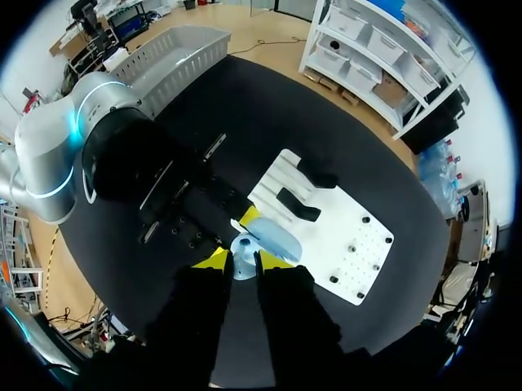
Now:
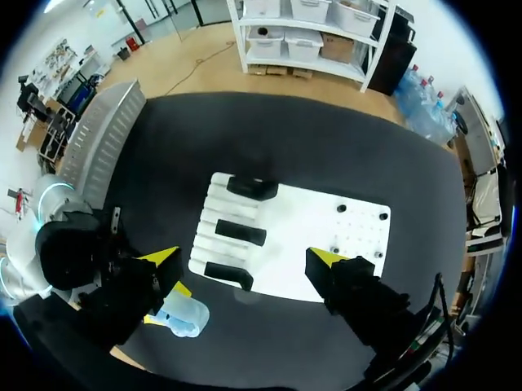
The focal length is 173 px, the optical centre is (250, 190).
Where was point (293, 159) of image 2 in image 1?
[345, 167]
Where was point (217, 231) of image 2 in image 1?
[278, 197]
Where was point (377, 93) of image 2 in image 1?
[405, 146]
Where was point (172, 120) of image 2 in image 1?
[252, 86]
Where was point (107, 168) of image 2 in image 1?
[166, 95]
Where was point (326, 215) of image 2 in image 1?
[354, 220]
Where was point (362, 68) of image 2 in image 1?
[403, 119]
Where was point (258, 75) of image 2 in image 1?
[310, 80]
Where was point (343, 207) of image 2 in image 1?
[367, 219]
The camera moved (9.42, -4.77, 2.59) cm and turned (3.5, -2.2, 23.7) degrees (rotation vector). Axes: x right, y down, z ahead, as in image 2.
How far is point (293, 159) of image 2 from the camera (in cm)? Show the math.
Same point in image 1: (345, 167)
Lens distortion: too large to triangulate
Depth by eye ≈ 26.2 cm
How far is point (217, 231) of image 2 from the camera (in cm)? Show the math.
Same point in image 1: (278, 197)
Lens distortion: small
Without the rotation = (278, 197) rotated by (-3.5, 2.2, -23.7) degrees = (287, 194)
Disparity in x = 287 - 217 = 70 px
Pixels from centre = 287 - 250 = 37 px
Depth = (focal length * move right - pixels from centre * move ahead) / disparity = (173 * 9.42 - 37 * 2.59) / 70 = (1629.66 - 95.83) / 70 = 1533.83 / 70 = 21.9 cm
